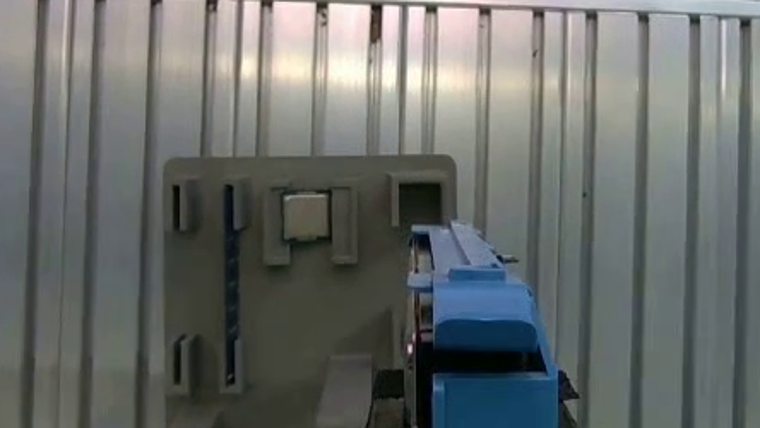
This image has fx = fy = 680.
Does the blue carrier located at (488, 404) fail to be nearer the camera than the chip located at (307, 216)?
no
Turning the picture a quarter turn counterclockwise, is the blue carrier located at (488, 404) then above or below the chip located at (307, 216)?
above
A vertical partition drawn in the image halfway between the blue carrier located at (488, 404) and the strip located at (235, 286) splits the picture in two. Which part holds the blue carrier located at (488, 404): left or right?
right
